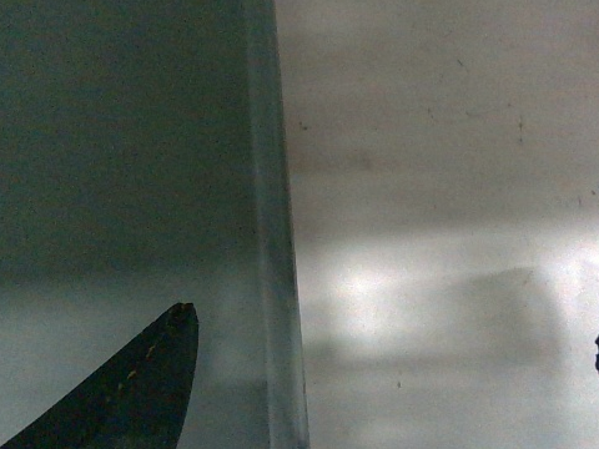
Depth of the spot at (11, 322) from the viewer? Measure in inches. 4.7
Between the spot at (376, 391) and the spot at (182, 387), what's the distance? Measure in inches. 1.6
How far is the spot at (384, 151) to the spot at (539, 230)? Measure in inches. 1.5
